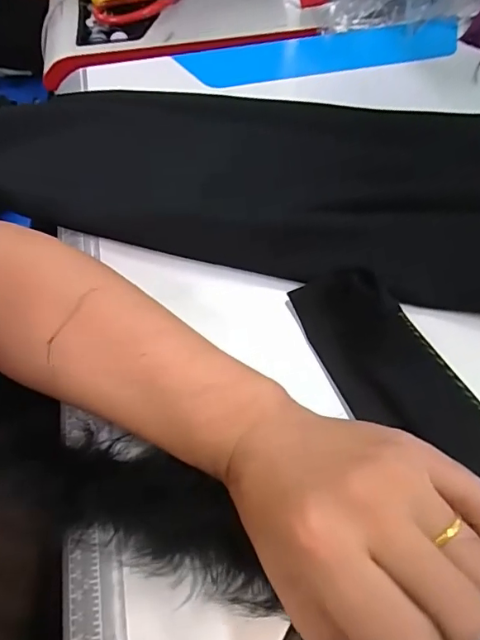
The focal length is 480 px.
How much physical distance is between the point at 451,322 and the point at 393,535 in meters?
0.195

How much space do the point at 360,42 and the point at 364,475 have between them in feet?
1.650

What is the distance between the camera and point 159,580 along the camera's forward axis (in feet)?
0.867

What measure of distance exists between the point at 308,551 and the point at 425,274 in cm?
25.5

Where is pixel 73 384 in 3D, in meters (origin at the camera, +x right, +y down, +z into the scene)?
(-0.095, 0.036, 0.274)

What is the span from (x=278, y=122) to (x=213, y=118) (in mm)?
58

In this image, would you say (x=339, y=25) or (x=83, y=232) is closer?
(x=83, y=232)

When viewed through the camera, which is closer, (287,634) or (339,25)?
(287,634)

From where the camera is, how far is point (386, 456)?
0.674 feet

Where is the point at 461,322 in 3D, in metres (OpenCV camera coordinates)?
(0.154, 0.001, 0.338)

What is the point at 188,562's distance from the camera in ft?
0.875

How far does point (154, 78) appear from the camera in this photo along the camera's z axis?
0.525 meters

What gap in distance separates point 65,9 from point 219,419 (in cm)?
58.5

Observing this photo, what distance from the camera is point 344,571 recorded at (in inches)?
6.95

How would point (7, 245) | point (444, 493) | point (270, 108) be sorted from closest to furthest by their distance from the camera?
point (444, 493), point (7, 245), point (270, 108)

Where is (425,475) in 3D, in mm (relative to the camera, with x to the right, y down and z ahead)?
(76, 64, 203)

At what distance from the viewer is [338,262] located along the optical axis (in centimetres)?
34.6

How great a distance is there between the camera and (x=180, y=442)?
25.5cm

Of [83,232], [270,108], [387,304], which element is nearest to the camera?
[387,304]

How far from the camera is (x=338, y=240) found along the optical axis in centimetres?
34.1

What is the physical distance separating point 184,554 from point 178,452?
0.187 ft

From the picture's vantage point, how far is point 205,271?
0.362m

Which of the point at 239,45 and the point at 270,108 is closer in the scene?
the point at 270,108
